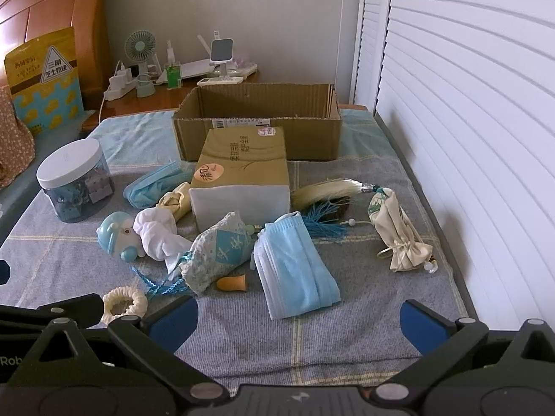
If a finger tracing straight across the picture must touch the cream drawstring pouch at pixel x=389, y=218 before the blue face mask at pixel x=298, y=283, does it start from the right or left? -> right
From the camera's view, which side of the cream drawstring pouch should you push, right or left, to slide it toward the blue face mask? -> right
